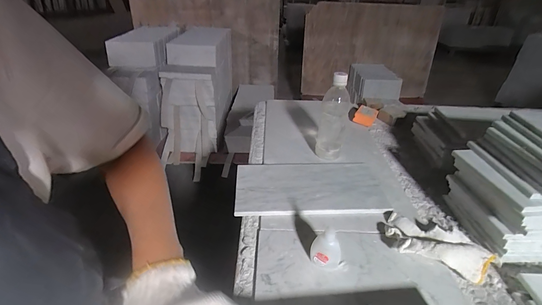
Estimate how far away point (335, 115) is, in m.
0.61
